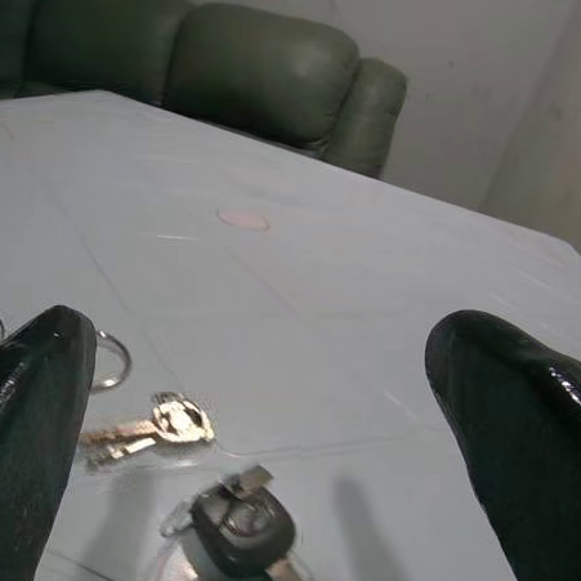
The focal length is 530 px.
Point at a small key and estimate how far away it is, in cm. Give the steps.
Location: (246, 533)
Edge pixels: (225, 574), (294, 539)
Size in the image = √((294 - 225)² + (574 - 539)²) = 77 px
Actual size ≈ 2.6 cm
Depth = focal length · actual size / size in the image = 530 · 2.6 / 77 = 17.9 cm
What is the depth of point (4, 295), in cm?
27.5
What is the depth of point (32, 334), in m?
0.083
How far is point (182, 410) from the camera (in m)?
0.223
